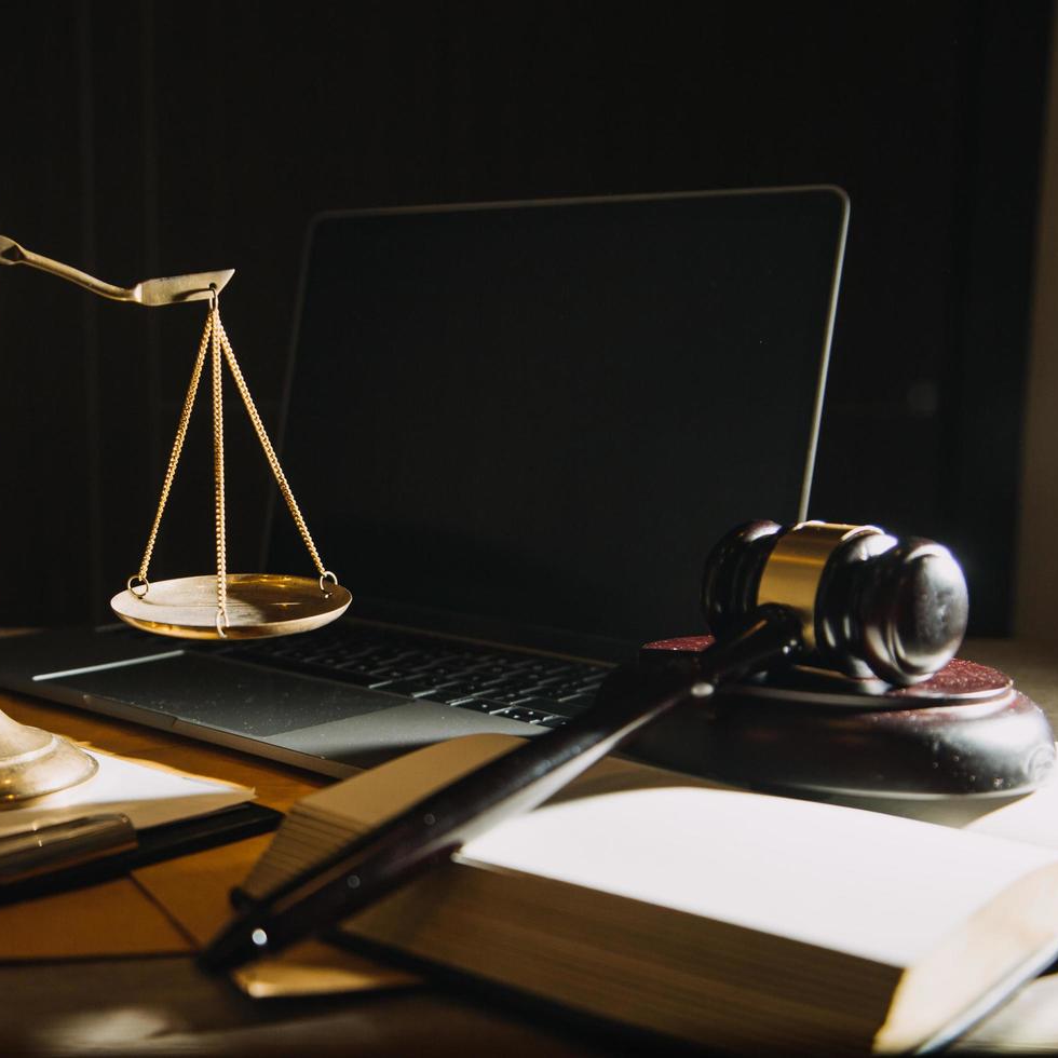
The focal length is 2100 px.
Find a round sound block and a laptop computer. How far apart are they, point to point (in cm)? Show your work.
Round sound block: at (854, 732), depth ≈ 67.8 cm
Laptop computer: at (498, 466), depth ≈ 101.6 cm
Gap in the image plane ≈ 12.8 cm
Depth gap = 101.6 − 67.8 = 33.8 cm
Straight-line distance = √(gap in the image plane² + depth gap²) = √(12.8² + 33.8²) = 36.1 cm
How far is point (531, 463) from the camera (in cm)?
99.8
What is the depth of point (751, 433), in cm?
90.4
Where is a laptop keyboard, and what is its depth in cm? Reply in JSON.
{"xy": [435, 669], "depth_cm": 90.1}
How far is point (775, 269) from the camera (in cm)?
90.4
